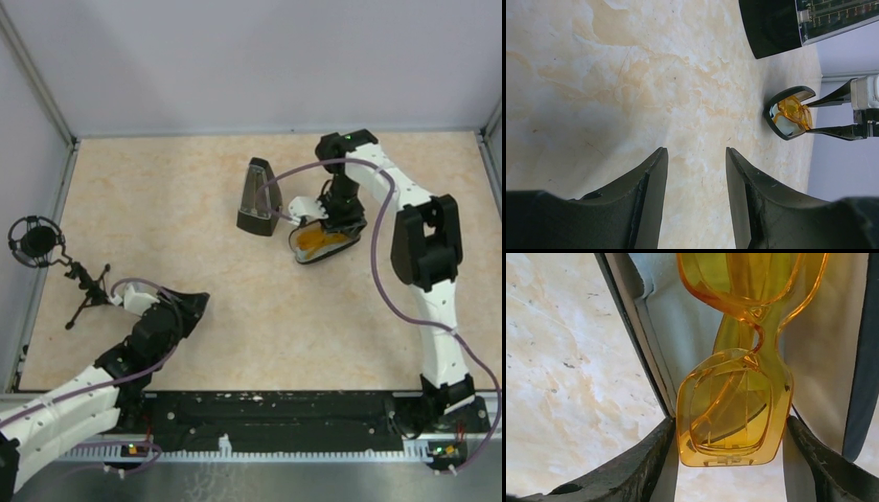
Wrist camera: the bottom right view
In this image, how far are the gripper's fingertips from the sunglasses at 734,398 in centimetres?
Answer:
2.2 centimetres.
